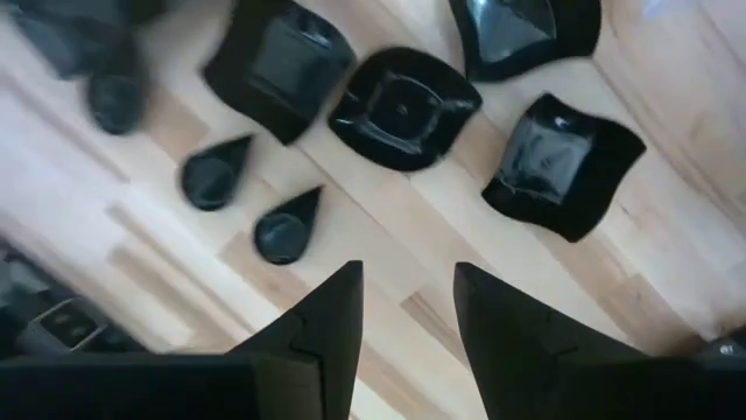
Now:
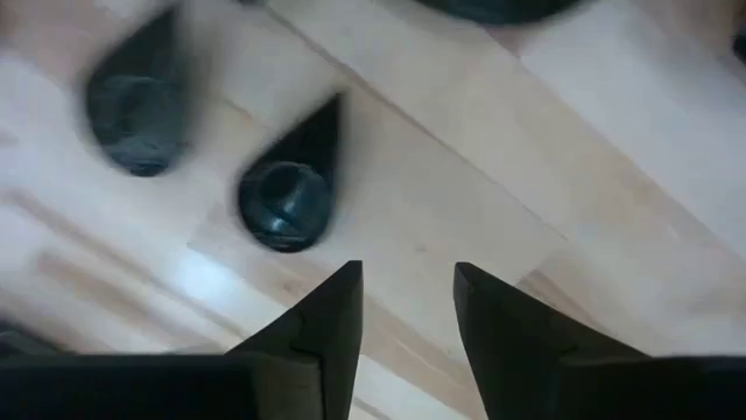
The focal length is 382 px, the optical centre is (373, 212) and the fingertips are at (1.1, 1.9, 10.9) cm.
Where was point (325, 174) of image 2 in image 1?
[307, 223]
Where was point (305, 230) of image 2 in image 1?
[291, 252]
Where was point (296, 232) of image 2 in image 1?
[285, 253]
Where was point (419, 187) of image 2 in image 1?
[357, 237]
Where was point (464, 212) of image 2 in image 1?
[380, 253]
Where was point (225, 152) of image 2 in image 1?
[254, 205]
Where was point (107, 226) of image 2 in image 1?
[168, 237]
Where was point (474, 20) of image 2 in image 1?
[389, 167]
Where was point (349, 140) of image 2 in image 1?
[322, 208]
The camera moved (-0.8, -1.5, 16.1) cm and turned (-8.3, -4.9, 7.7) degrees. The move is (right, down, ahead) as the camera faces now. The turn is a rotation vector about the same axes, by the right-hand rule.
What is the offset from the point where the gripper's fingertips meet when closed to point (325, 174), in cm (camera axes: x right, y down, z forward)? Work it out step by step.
Same point in image 1: (307, 223)
Lens distortion: small, but there's too little parallax to triangulate reliably
Depth ≈ 17.8 cm
Right of the camera = (x - centre x) × depth / focal length = (325 - 373) × 17.8 / 382 = -2.2 cm
Down from the camera = (y - centre y) × depth / focal length = (174 - 212) × 17.8 / 382 = -1.8 cm
Offset = (right, down, depth) - fingertips = (-2.2, -1.8, 17.8) - (1.1, 1.9, 10.9) = (-3.3, -3.7, 6.9) cm
Between the fingers? no
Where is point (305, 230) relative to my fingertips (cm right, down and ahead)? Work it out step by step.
Same point in image 1: (291, 252)
Lens distortion: small
Corrected for the turn = (291, 252) rotated by (8.3, 4.9, -7.7) degrees = (327, 205)
Parallax in y = 205 - 230 = -25 px
Pixels from centre = 205 - 212 = -7 px
Depth = (focal length × move down - pixels from centre × move ahead) / parallax = (382 × (-1.5) - (-7) × 16.1) / (-25) = (-573 - (-112.7)) / (-25) = -460.3 / (-25) = 18.4 cm
Right of the camera = (x - centre x) × depth / focal length = (305 - 373) × 18.4 / 382 = -3.3 cm
Down from the camera = (y - centre y) × depth / focal length = (230 - 212) × 18.4 / 382 = 0.9 cm
Offset = (right, down, depth) - fingertips = (-3.3, 0.9, 18.4) - (1.1, 1.9, 10.9) = (-4.4, -1.0, 7.5) cm
Between the fingers? no
